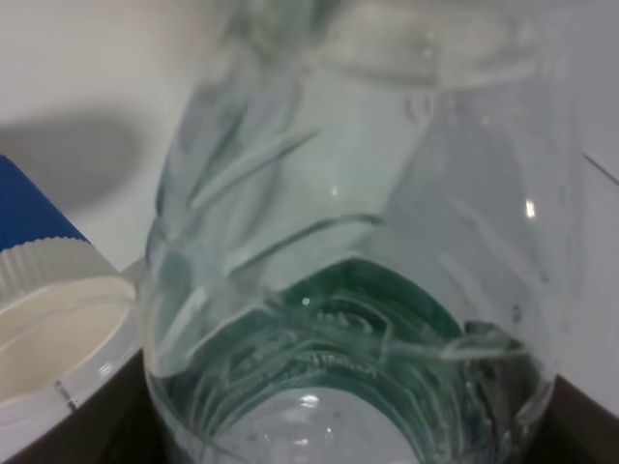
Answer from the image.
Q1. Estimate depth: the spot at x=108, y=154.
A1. 27.0 centimetres.

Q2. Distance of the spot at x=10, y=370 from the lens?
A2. 18.5 centimetres.

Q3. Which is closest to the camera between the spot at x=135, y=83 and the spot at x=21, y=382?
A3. The spot at x=21, y=382.

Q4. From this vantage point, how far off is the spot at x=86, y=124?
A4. 25.0 centimetres.

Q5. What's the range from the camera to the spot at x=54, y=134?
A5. 24.5 centimetres.

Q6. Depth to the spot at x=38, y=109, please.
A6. 23.1 centimetres.

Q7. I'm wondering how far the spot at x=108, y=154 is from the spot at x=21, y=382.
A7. 11.7 centimetres.

